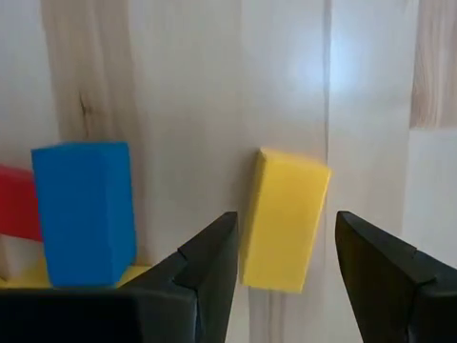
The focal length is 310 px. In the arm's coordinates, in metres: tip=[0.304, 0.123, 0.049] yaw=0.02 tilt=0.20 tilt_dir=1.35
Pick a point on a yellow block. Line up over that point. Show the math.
Yellow block: at (285, 219)
Going straight down, the gripper lands at: (279, 208)
Gap right in the picture ≈ 0.003 m
Gap up in the picture ≈ -0.004 m
Picture right, in the arm's axes = (cos(yaw), sin(yaw)) = (cos(0.02), sin(0.02)) = (1.000, 0.020)
Picture up, in the arm's axes = (-sin(yaw), cos(yaw)) = (-0.020, 1.000)
Move = gap right × picture right + gap up × picture up = 0.003 × (1.000, 0.020) + (-0.004) × (-0.020, 1.000) = (0.003, -0.004) m
Target = tip + move = (0.304, 0.123) + (0.003, -0.004) = (0.307, 0.119) m
Distance to move = √(0.003² + (-0.004)²) = 0.005 m
Lined up before the move (within 0.02 m)? 0.005 < 0.02, so yes
